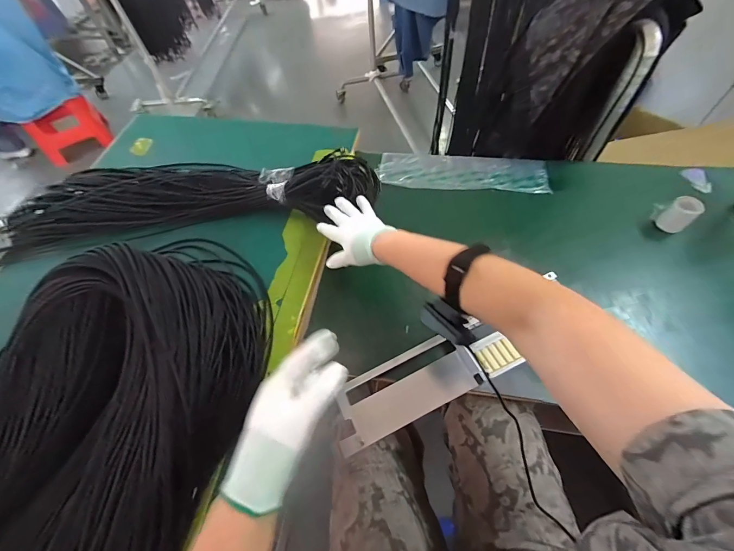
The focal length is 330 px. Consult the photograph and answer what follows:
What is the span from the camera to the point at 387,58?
86.92 inches

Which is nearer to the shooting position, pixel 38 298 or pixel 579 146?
pixel 38 298

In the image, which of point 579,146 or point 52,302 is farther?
point 579,146

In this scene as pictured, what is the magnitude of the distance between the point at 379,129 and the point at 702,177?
5.611 ft

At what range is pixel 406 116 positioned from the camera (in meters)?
2.259

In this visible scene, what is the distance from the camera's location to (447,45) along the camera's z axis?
1.051 meters

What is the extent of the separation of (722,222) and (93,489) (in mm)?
981

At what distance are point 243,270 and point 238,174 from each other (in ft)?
0.706

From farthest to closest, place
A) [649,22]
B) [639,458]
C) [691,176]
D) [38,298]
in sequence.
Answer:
[691,176]
[649,22]
[38,298]
[639,458]

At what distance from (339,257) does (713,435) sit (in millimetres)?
442

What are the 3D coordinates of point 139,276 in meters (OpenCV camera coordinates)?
(-0.269, 0.001, 0.386)

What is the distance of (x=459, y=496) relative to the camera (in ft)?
1.644

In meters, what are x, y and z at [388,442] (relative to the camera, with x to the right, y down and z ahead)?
(0.039, 0.300, 0.585)

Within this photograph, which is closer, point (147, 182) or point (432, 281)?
point (432, 281)

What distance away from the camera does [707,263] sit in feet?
1.981

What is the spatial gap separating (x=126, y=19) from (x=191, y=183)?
79.27 inches

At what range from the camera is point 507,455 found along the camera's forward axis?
0.453 m

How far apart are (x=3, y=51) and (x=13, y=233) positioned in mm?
1920

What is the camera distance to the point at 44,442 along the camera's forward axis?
1.305 ft

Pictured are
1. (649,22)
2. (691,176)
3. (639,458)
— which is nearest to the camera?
(639,458)

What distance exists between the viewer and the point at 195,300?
1.423 feet

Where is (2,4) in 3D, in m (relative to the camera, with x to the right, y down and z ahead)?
(-1.828, -1.362, 1.634)

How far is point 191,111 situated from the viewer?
2063mm
